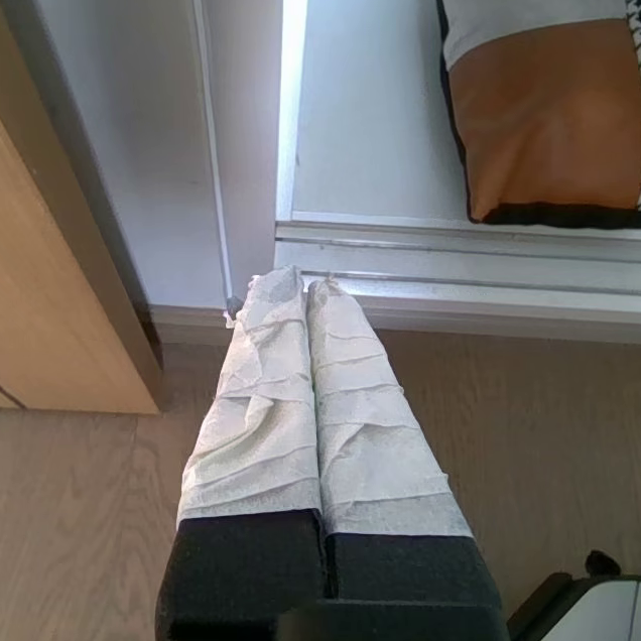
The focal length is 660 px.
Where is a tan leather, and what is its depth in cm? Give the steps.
Pixel: (545, 85)
Edges: (538, 28), (562, 204)
Apparent size = sqrt((562 - 538)**2 + (204 - 28)**2) = 178 px
Actual size ~ 19.6 cm
Distance from the camera = focal length * actual size / apparent size = 660 * 19.6 / 178 = 72.7 cm
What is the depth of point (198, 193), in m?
0.525
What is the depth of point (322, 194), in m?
0.782
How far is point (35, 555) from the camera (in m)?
0.697
